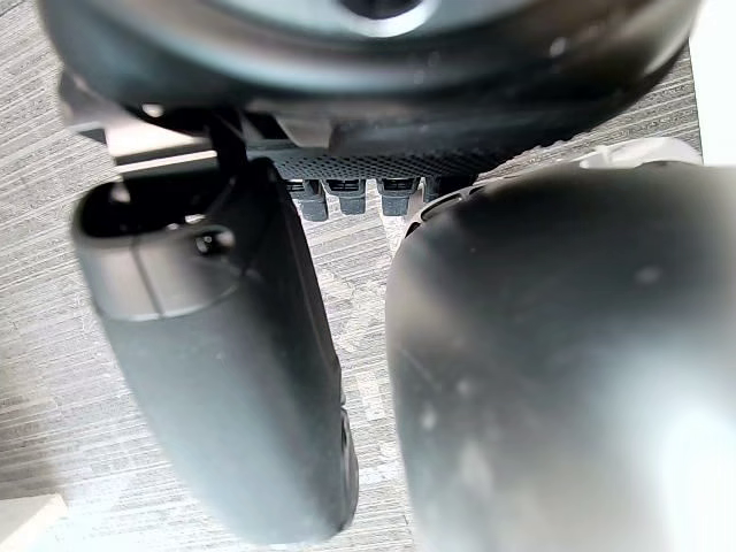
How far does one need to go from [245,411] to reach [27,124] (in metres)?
0.952

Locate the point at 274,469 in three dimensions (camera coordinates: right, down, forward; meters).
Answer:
(-0.019, 0.036, 0.066)

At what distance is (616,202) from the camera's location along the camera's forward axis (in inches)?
2.36

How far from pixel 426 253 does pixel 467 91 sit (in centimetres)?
4.2

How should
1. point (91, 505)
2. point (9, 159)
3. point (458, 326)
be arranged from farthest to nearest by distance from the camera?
1. point (91, 505)
2. point (9, 159)
3. point (458, 326)

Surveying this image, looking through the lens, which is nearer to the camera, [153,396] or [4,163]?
[153,396]

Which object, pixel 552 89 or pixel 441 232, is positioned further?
pixel 441 232

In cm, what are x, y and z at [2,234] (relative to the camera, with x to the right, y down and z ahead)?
(-79.3, -9.9, 72.2)

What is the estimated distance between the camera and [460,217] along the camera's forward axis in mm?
82

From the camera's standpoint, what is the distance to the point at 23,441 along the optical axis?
855mm

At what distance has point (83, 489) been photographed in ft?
2.861

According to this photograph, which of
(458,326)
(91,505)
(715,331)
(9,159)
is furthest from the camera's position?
(91,505)

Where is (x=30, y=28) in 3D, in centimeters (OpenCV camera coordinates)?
(-64.4, -47.1, 61.7)

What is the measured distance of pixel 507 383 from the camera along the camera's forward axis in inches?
2.46

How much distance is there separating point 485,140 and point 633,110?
2.262 feet

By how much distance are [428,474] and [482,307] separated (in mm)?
37

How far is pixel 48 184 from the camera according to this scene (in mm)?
685

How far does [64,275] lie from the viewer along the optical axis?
73.1 centimetres

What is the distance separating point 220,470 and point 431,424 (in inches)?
1.63

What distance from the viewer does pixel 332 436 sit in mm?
71

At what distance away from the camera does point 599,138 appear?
0.581 metres

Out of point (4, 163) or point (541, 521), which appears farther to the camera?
point (4, 163)

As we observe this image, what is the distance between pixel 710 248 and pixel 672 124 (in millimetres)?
708
